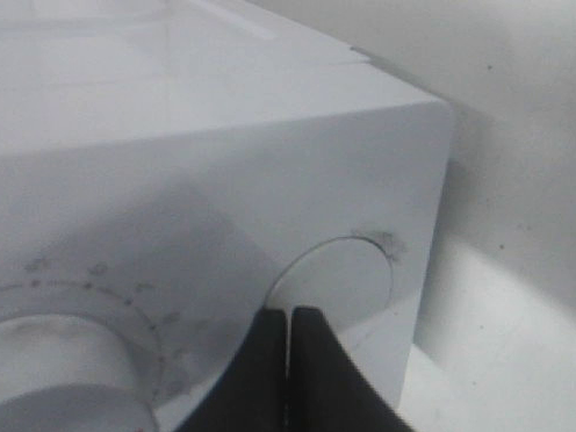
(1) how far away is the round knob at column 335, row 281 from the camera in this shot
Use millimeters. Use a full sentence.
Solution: In camera coordinates, the round knob at column 335, row 281 has a depth of 127mm.
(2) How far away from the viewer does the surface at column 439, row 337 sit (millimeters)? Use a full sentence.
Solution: From where the picture was taken, the surface at column 439, row 337 is about 171mm away.
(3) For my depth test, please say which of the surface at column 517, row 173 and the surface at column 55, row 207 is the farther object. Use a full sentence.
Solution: When the surface at column 517, row 173 and the surface at column 55, row 207 are compared by camera distance, the farther is the surface at column 517, row 173.
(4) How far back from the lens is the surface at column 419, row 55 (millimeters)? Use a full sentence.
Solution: The camera sees the surface at column 419, row 55 at a depth of 157mm.
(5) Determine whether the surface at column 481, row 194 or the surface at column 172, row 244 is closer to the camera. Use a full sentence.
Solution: Between the surface at column 481, row 194 and the surface at column 172, row 244, the one more in the foreground is the surface at column 172, row 244.
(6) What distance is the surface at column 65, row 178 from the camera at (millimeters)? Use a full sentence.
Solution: In camera coordinates, the surface at column 65, row 178 has a depth of 89mm.
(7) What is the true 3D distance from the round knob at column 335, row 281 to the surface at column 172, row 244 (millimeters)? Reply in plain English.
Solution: Straight-line distance, the round knob at column 335, row 281 to the surface at column 172, row 244: 40mm.
